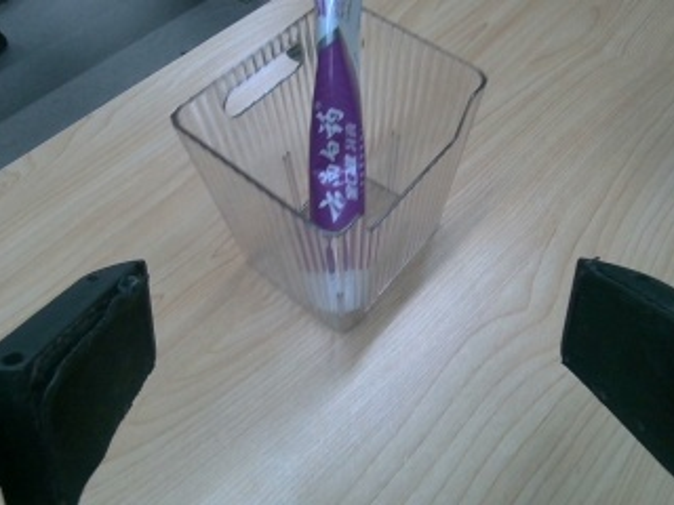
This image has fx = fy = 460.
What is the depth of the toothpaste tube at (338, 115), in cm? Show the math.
True span ~ 2.2 cm
Edge pixels: (312, 115), (361, 115)
Apparent span = 361 - 312 = 49 px
Depth = focal length * true span / apparent span = 460 * 2.2 / 49 = 20.7 cm
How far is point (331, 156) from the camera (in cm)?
20.6
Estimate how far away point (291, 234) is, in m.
0.188
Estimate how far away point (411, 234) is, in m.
0.238
